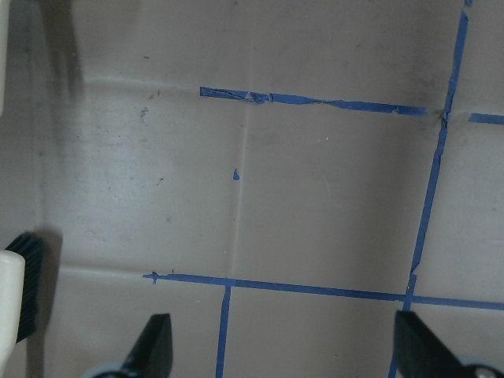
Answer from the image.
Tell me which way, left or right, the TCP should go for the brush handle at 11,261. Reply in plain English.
Pretty sure it's left.
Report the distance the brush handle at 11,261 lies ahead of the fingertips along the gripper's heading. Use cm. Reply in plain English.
It's 25.7 cm.
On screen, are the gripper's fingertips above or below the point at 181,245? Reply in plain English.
The gripper's fingertips appear below the point at 181,245 in the photo.
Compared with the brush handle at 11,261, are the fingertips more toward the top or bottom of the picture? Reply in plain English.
The fingertips are closer to the bottom edge than the brush handle at 11,261.
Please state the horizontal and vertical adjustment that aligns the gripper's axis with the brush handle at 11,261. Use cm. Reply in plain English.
Move 29.4 cm to the left and 5.6 cm down.
